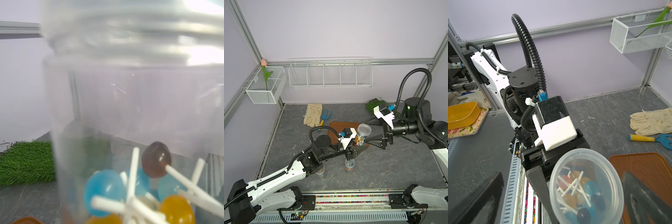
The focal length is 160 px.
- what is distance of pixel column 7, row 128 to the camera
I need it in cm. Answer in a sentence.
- The distance from the camera to pixel column 7, row 128 comes out to 68.1 cm.
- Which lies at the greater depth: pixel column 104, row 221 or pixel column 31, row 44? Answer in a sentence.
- As for pixel column 104, row 221 and pixel column 31, row 44, the farther away is pixel column 31, row 44.
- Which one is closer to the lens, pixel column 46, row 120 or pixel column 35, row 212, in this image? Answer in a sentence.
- Out of pixel column 46, row 120 and pixel column 35, row 212, closest to the camera is pixel column 35, row 212.
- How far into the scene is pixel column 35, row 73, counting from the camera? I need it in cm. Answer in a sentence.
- The range from the camera to pixel column 35, row 73 is 74.4 cm.
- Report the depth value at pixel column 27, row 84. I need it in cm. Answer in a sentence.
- From where the picture was taken, pixel column 27, row 84 is about 72.0 cm away.
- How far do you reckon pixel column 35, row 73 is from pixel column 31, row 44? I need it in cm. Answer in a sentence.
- From pixel column 35, row 73 to pixel column 31, row 44 it is 10.2 cm.
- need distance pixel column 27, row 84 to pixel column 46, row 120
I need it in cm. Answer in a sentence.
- Going straight from pixel column 27, row 84 to pixel column 46, row 120 covers 17.4 cm.
